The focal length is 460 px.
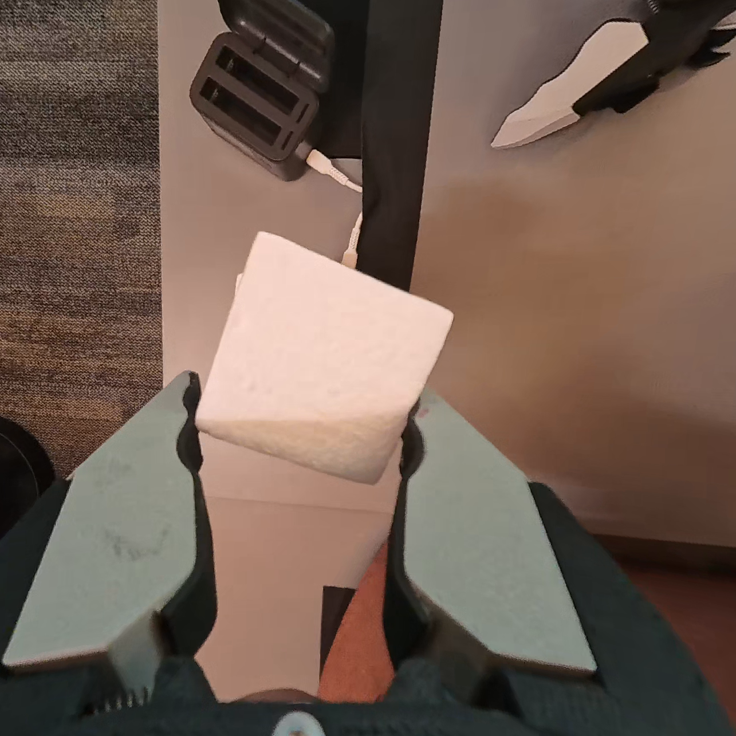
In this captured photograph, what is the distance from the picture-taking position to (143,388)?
113.7 centimetres

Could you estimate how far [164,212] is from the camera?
350mm

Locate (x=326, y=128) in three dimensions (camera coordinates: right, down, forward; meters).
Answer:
(-0.035, -0.167, 0.350)

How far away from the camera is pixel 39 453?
3.690 feet

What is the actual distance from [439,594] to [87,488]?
0.07m

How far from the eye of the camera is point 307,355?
0.11 m

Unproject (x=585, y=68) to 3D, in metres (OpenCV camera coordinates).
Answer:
(0.118, -0.165, 0.306)

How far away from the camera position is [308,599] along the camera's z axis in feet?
1.42

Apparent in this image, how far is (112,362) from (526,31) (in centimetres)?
111.2

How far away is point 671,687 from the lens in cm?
6.0

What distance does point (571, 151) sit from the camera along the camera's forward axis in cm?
36.1

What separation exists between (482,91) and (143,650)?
1.265ft

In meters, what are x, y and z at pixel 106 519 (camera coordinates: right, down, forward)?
(-0.047, 0.027, 0.073)

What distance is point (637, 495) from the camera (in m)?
0.39

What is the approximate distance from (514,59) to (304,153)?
0.498 ft

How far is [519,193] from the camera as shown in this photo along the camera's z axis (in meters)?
0.36
